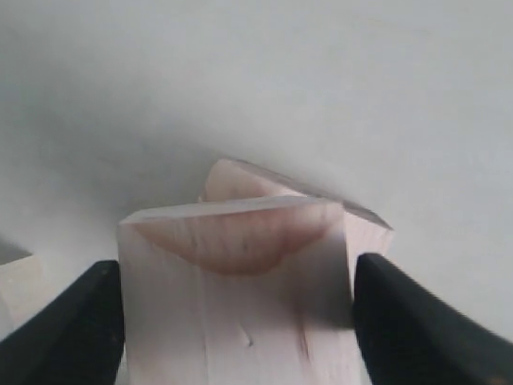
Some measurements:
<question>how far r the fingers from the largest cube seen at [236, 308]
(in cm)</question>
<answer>0.9 cm</answer>
